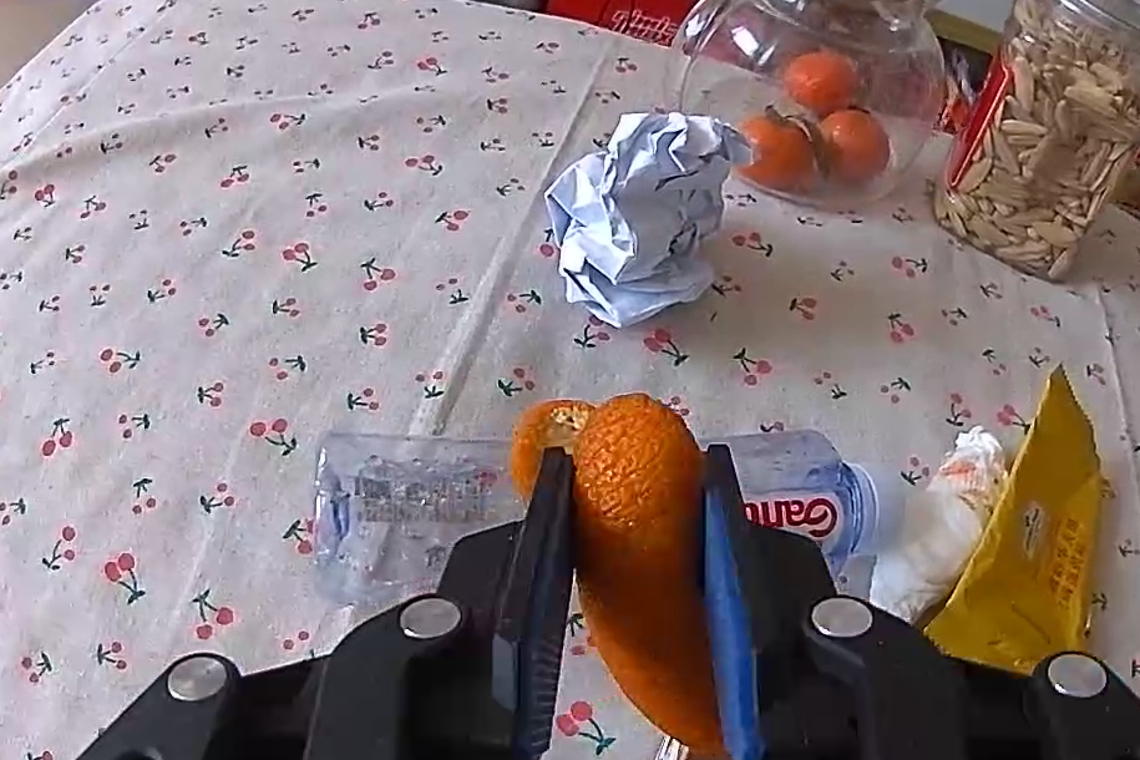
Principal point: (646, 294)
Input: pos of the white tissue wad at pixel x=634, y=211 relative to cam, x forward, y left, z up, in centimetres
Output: (27.9, 0.1, 2.7)
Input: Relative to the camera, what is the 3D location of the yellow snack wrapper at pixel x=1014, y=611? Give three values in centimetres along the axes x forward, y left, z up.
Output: (22.3, -12.9, -11.2)
